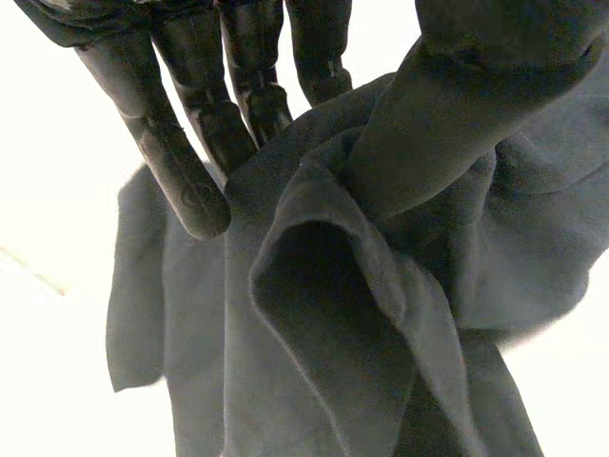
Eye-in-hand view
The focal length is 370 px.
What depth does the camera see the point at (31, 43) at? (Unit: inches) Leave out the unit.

22.6

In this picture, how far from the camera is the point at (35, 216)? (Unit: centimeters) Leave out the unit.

66.1

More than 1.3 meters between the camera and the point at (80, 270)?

no

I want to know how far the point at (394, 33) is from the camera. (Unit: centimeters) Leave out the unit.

78.8

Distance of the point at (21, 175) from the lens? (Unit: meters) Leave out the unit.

0.630

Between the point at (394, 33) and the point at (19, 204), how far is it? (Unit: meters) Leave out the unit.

0.794

